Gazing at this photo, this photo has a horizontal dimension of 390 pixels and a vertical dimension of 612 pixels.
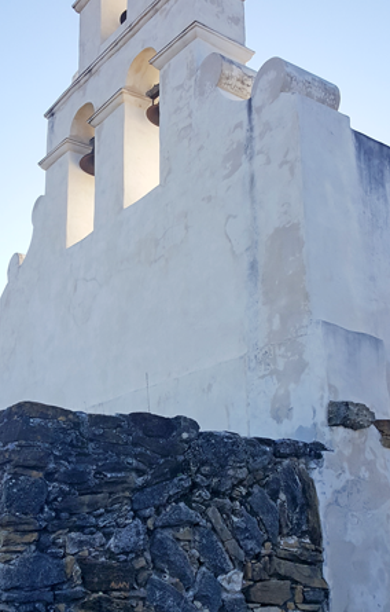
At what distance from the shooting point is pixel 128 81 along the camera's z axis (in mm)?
8521

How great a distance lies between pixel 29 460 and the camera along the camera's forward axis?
423cm

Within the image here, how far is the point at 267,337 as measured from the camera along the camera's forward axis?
18.9 feet

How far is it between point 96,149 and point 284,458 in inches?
198

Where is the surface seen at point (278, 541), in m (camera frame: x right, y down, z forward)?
(0.50, 1.41, 4.78)

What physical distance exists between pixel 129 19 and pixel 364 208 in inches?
154

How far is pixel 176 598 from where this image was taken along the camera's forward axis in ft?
14.6

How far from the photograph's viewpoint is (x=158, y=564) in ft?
14.8

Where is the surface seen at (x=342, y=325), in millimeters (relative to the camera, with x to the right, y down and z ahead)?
(1037, 135, 5594)

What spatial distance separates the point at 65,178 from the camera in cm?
946

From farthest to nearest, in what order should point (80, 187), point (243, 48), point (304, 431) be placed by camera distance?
1. point (80, 187)
2. point (243, 48)
3. point (304, 431)

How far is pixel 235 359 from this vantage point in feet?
19.8

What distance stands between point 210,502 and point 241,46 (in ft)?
15.6

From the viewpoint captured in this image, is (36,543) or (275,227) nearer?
(36,543)

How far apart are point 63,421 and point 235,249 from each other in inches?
94.9

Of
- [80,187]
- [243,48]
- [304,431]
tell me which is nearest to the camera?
[304,431]

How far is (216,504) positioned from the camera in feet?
15.4

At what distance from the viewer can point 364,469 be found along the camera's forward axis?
5250 millimetres

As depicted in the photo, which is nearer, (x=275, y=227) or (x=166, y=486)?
(x=166, y=486)

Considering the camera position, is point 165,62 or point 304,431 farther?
point 165,62

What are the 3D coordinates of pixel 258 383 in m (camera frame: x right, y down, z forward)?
(0.46, 0.56, 5.76)

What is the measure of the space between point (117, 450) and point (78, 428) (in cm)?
27

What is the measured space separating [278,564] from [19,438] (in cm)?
172
